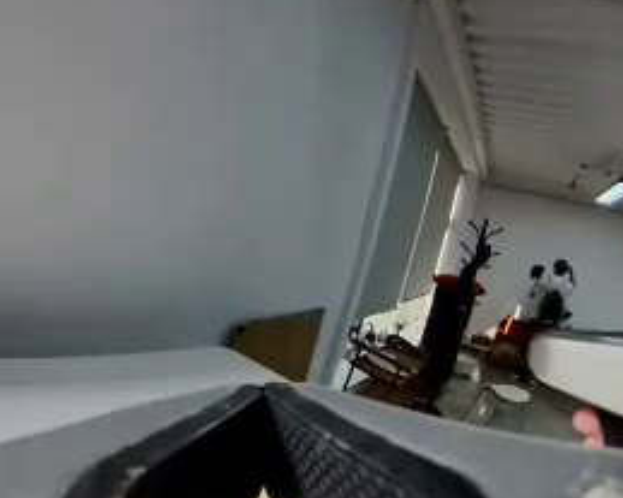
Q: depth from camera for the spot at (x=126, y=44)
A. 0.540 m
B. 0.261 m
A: A
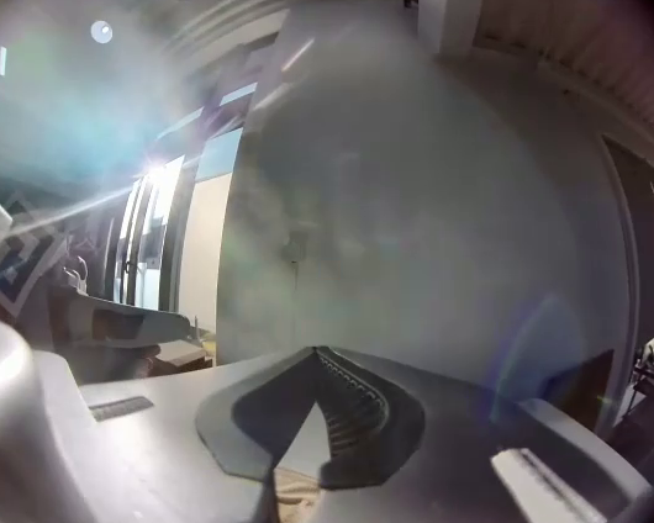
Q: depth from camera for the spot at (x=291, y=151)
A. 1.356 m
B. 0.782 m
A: B
